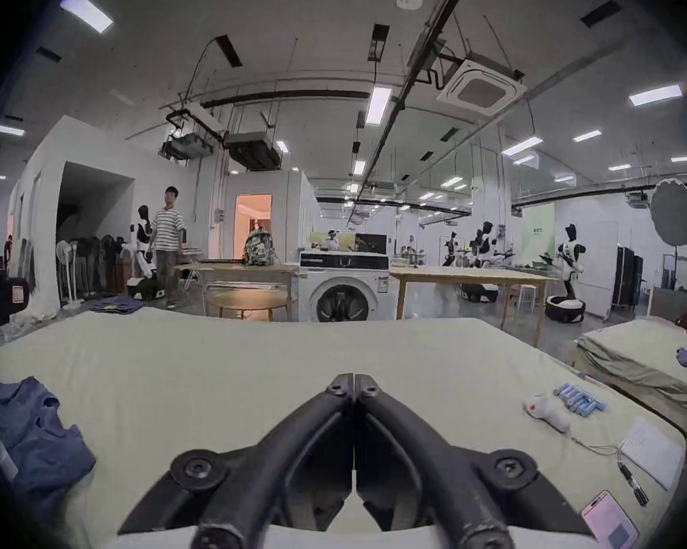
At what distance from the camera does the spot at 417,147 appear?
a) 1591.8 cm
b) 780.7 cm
b)
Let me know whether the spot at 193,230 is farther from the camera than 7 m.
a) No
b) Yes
a)
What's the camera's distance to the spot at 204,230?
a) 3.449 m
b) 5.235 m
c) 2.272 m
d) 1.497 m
b)
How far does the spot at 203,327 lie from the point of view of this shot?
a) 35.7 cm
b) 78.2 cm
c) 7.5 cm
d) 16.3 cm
b)
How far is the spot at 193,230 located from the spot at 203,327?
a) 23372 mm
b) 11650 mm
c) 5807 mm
c)
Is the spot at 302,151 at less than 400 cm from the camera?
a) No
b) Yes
a)
